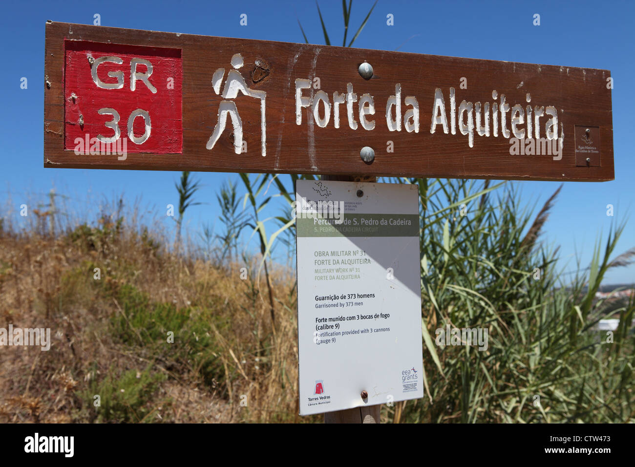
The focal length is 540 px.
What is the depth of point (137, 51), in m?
0.607
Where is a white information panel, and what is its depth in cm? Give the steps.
Location: (358, 294)
Opposite edges: (356, 183), (358, 405)
Span in the image = sqrt((358 - 356)^2 + (405 - 183)^2) = 222 px
Physical span: about 27.3 cm
Depth = focal length * physical span / span in the image = 540 * 27.3 / 222 = 66.4 cm
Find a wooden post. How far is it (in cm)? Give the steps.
Location: (367, 410)
Opposite edges: (349, 175), (355, 421)
Span in the image = sqrt((355 - 349)^2 + (421 - 175)^2) = 246 px
Physical span: about 31.5 cm
Depth = focal length * physical span / span in the image = 540 * 31.5 / 246 = 69.1 cm
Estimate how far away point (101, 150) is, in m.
0.583
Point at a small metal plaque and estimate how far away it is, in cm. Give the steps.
Location: (586, 146)
Opposite edges: (586, 126), (587, 166)
Span in the image = sqrt((587 - 586)^2 + (166 - 126)^2) = 40 px
Physical span: about 5.7 cm
Depth = focal length * physical span / span in the image = 540 * 5.7 / 40 = 77.0 cm
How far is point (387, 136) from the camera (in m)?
0.670
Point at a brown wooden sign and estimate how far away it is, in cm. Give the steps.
Location: (314, 110)
Opposite edges: (48, 95), (611, 129)
Span in the image = sqrt((611 - 48)^2 + (129 - 95)^2) = 564 px
Physical span: about 67.3 cm
Depth = focal length * physical span / span in the image = 540 * 67.3 / 564 = 64.4 cm
